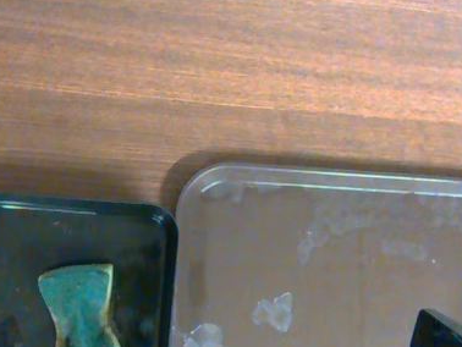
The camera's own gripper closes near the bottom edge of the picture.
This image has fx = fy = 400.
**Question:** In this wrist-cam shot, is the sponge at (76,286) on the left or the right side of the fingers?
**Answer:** Left.

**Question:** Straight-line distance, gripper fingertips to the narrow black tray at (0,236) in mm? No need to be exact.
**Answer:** 297 mm.

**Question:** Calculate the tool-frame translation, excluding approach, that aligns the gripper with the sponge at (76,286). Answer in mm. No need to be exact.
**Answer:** 111 mm to the left, 127 mm down.

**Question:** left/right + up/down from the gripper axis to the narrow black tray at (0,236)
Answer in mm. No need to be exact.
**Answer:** 183 mm to the left, 105 mm down.

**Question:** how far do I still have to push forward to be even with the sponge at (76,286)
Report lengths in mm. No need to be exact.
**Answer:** 172 mm.

